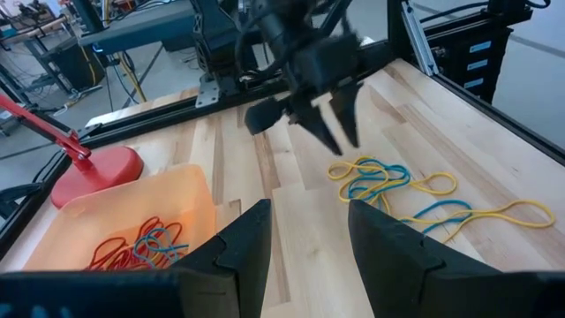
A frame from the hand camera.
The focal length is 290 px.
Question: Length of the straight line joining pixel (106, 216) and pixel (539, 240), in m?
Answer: My estimate is 0.489 m.

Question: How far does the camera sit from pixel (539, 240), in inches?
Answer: Maybe 10.0 in.

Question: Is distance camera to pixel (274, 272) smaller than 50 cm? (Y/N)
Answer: Y

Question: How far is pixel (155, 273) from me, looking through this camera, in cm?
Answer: Roughly 3.5 cm from the viewpoint.

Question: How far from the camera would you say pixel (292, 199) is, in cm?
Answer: Roughly 36.4 cm from the viewpoint.

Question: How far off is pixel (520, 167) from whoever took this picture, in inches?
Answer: Pixel (520, 167) sits about 12.5 in away.

